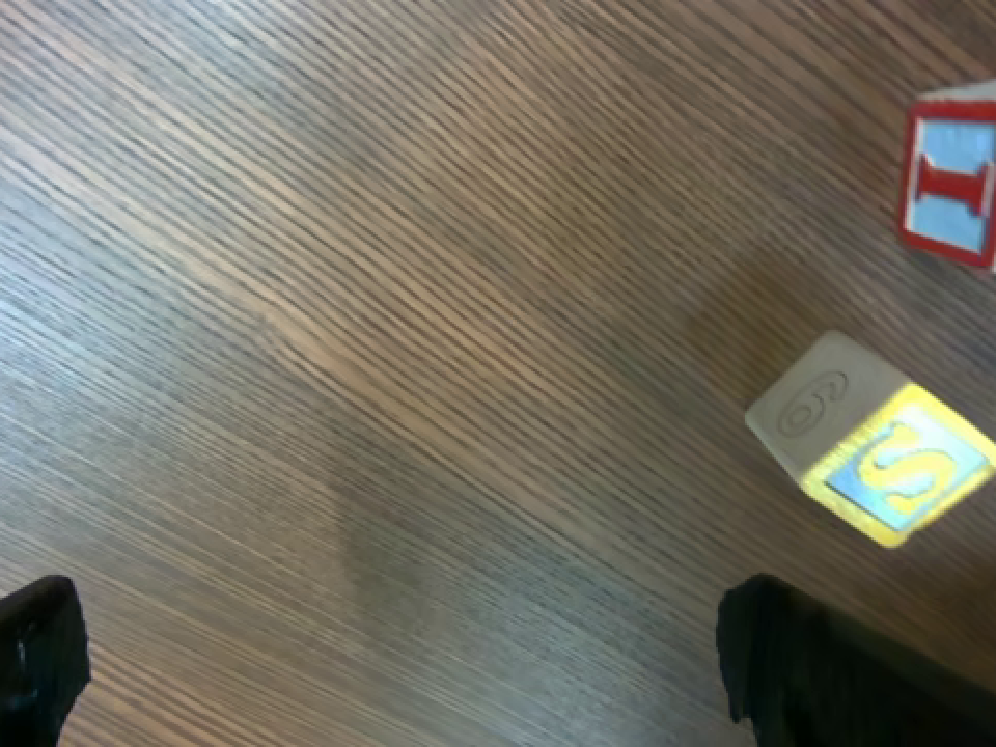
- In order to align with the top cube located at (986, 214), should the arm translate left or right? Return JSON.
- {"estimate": "right"}
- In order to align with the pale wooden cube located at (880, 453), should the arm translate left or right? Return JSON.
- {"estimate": "right"}
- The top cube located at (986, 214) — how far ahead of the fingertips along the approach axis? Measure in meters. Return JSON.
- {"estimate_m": 0.05}
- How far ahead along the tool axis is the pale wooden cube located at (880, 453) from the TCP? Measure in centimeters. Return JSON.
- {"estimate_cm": 4}
